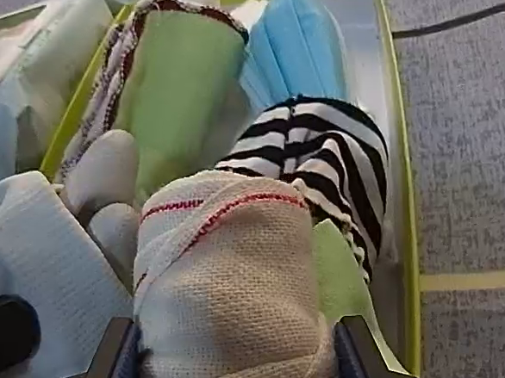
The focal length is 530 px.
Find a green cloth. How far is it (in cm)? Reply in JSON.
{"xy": [189, 58], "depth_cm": 21.1}
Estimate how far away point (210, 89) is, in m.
0.213
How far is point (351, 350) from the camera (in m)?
0.103
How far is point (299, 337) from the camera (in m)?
0.105
